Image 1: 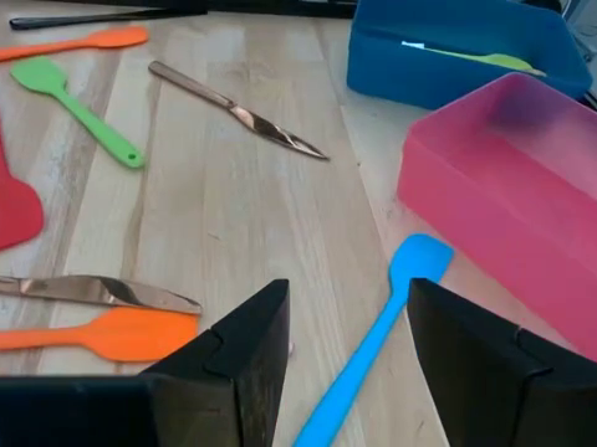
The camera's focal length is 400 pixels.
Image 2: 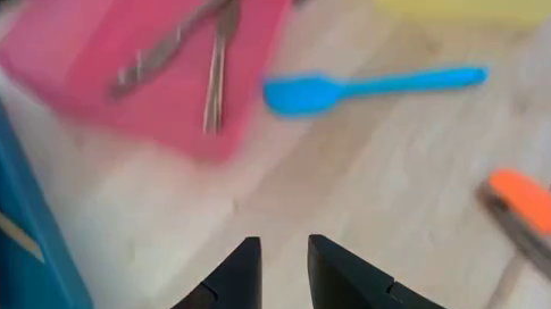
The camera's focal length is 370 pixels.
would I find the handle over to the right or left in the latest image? right
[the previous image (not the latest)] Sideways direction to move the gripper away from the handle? right
